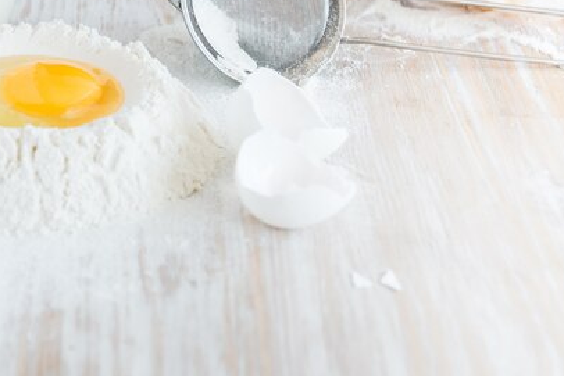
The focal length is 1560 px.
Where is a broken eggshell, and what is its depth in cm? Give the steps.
Location: (289, 182)
Edges: (236, 160), (345, 206)
Size in pixels = sqrt((345 - 236)^2 + (206 - 160)^2) = 118 px
Real size: about 5.0 cm
Distance from the camera = focal length * real size / size in pixels = 1560 * 5.0 / 118 = 66.1 cm
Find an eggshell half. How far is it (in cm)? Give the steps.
Location: (279, 114)
Edges: (231, 95), (343, 140)
Size in pixels = sqrt((343 - 231)^2 + (140 - 95)^2) = 121 px
Real size: about 5.4 cm
Distance from the camera = focal length * real size / size in pixels = 1560 * 5.4 / 121 = 69.6 cm
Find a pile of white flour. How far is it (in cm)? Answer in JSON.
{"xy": [18, 158], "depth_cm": 64.7}
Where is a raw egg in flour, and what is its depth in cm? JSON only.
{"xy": [31, 92], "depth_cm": 67.7}
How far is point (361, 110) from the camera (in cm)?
74.7
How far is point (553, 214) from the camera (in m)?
0.68
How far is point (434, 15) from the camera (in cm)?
84.2
